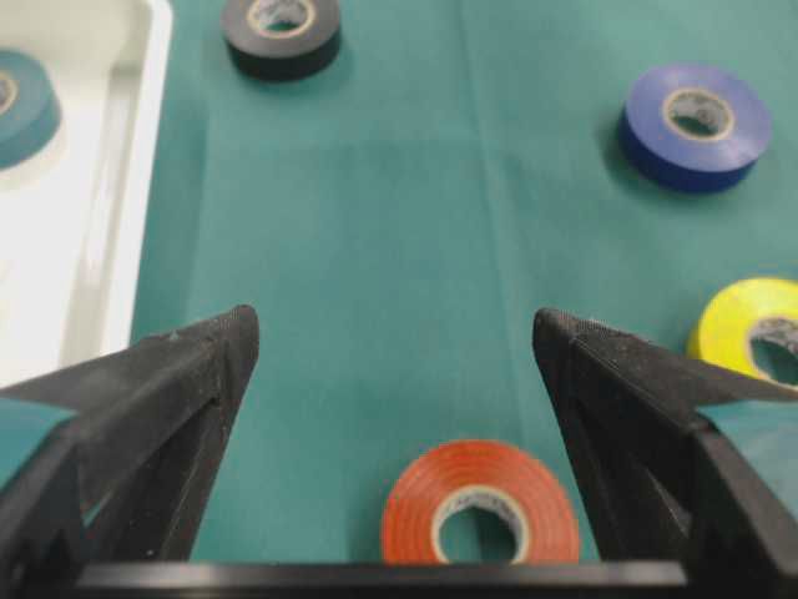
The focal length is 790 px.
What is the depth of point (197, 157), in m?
0.41
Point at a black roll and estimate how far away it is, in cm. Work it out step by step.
Pixel: (281, 40)
Opposite edges: (226, 40), (339, 40)
Apparent size = 339 - 226 = 113 px
Actual size ~ 6.2 cm
Depth = focal length * actual size / apparent size = 790 * 6.2 / 113 = 43.3 cm
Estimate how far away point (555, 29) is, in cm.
46.7
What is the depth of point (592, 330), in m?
0.14
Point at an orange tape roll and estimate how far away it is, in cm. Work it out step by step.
Pixel: (489, 474)
Opposite edges: (388, 502), (567, 502)
Apparent size = 567 - 388 = 179 px
Actual size ~ 6.9 cm
Depth = focal length * actual size / apparent size = 790 * 6.9 / 179 = 30.5 cm
